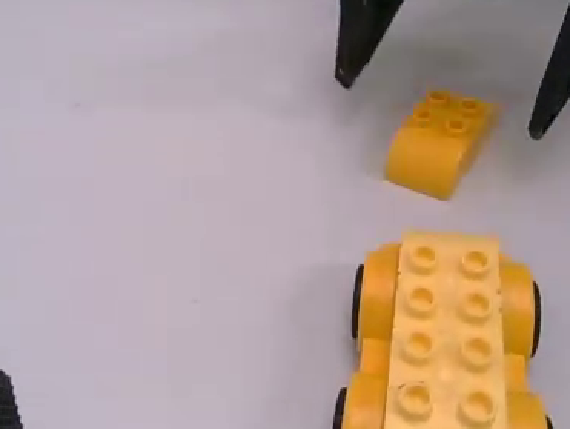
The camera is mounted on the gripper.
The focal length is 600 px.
* **more remote of point column 42, row 169 and the brick at column 441, row 142:** point column 42, row 169
* **distance camera to point column 401, row 157 (cm):** 27
* **distance between the brick at column 441, row 142 and point column 352, row 69 (cm):** 6
* **depth of point column 165, row 183 (cm):** 29
* **farther from viewpoint point column 271, row 349 vs point column 410, row 160:** point column 410, row 160
* **depth of point column 352, row 69 (cm):** 28
* **point column 510, row 254 depth from viewpoint (cm):** 24
